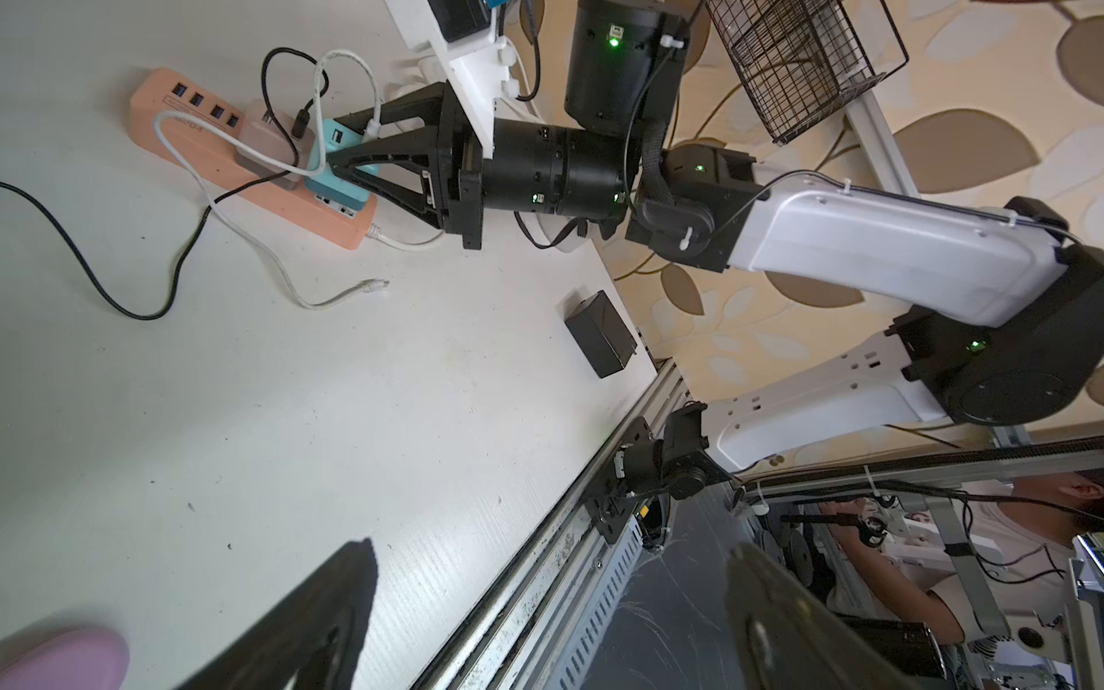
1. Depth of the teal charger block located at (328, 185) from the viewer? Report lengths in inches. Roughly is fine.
12 inches
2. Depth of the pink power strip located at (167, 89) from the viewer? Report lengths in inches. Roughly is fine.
11 inches
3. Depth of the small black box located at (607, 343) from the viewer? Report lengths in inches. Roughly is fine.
21 inches
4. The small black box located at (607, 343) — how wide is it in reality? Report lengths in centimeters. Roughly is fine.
8 centimeters
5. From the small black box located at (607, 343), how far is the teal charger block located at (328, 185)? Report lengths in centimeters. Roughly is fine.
37 centimeters
